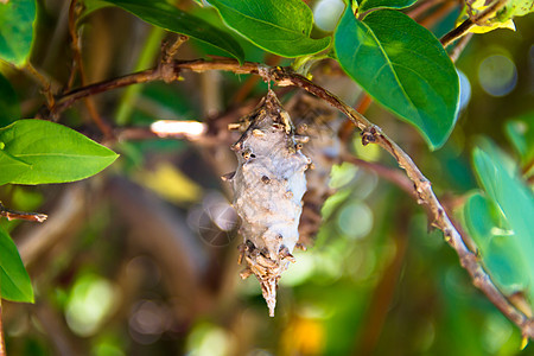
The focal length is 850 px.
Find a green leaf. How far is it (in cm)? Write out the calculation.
Pixel: (401, 70)
Opposite edges: (345, 10), (453, 126)
Size in the image = √((453 - 345)² + (126 - 10)²) = 158 px
True size ≈ 3.8 cm
Depth = focal length × true size / size in the image = 850 × 3.8 / 158 = 20.4 cm
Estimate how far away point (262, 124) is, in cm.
22.7
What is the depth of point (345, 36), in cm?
20.3
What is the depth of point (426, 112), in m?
0.200
